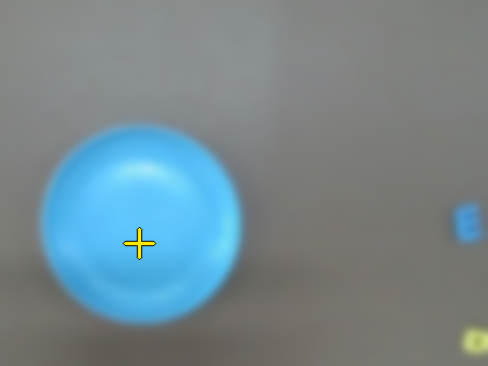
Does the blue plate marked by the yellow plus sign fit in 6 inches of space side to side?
No.
